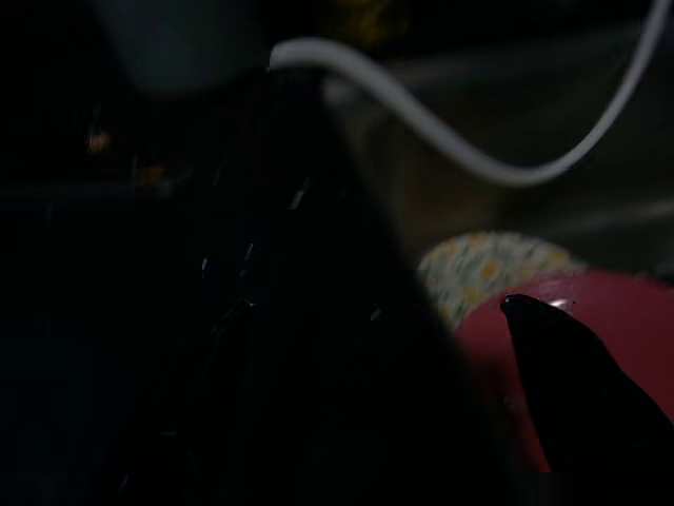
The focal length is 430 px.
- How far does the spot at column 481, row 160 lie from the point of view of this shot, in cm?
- Somewhere near 35.1 cm.
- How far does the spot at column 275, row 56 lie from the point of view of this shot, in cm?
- Somewhere near 32.8 cm.
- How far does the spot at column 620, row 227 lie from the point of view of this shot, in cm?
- Somewhere near 46.9 cm.
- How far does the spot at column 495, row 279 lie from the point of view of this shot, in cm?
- Somewhere near 42.7 cm.
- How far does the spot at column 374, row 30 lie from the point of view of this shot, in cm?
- Somewhere near 35.8 cm.
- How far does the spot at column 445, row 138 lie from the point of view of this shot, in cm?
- Somewhere near 34.3 cm.
